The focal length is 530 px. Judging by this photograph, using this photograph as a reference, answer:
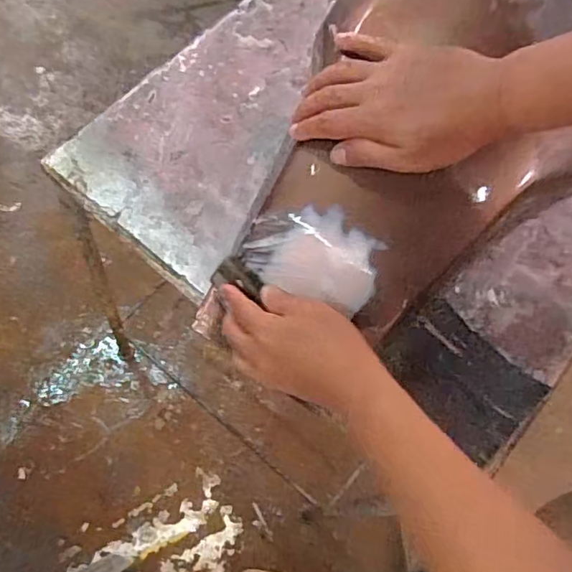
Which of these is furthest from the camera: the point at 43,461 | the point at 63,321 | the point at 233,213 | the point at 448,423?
the point at 63,321

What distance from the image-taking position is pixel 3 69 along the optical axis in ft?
5.081

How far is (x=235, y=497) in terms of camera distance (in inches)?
45.19

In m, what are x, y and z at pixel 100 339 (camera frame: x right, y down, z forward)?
(-0.454, 0.131, 1.234)

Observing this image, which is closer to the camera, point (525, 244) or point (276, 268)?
point (276, 268)

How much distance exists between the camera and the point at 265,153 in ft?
2.176

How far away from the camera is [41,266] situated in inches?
51.78

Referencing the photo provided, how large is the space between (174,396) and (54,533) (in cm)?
38.9

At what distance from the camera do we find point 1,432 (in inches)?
44.31

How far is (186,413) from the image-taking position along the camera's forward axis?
1207 mm

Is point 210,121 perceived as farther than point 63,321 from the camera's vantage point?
No

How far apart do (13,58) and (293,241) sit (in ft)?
4.988

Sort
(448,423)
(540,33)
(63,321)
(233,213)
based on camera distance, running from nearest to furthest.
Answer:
(540,33) < (448,423) < (233,213) < (63,321)

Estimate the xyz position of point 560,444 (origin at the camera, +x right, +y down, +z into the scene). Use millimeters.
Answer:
(598, 361, 1311)

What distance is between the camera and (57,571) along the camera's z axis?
1028 millimetres

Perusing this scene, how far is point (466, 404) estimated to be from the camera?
565mm

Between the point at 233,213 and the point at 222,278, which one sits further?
the point at 233,213

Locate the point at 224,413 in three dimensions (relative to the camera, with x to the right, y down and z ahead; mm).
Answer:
(-150, 295, 1215)

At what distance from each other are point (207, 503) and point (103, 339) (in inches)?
17.66

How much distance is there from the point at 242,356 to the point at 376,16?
32.0 centimetres

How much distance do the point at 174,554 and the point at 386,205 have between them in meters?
0.930

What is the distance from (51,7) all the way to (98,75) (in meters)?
0.328

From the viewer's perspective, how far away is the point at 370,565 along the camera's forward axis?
112.3 cm
